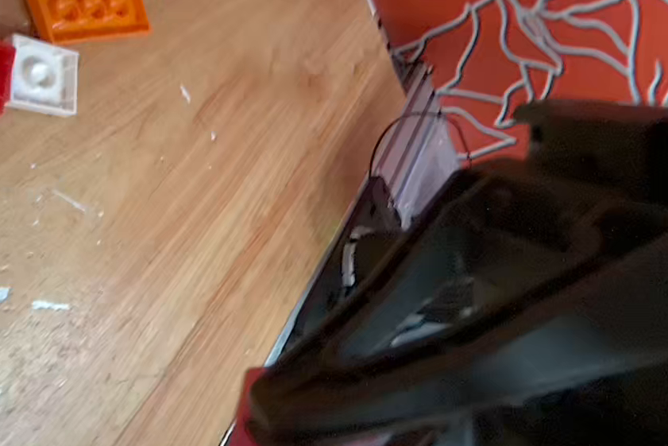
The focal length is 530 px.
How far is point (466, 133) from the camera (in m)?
0.740
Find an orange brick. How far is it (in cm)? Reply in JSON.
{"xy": [81, 7], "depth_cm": 28.8}
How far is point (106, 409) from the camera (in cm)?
29.0
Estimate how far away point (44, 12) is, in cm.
27.0
